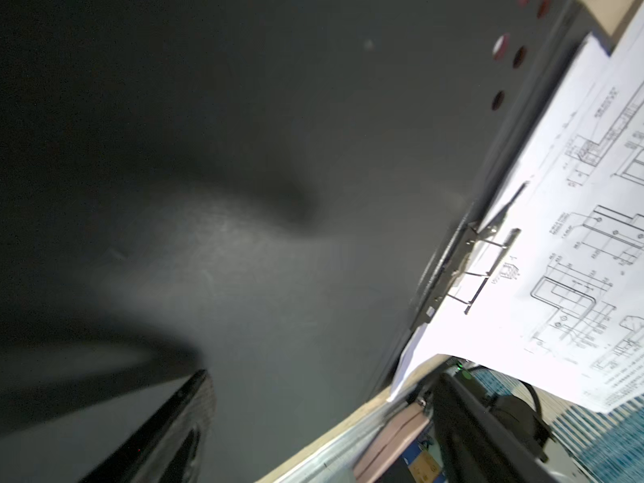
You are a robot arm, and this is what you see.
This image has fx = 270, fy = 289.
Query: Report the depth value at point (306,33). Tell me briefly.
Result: Roughly 0.060 metres.
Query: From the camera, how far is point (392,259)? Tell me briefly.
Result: I'd estimate 0.138 metres.
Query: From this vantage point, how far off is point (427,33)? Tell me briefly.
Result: Its depth is about 0.076 metres.
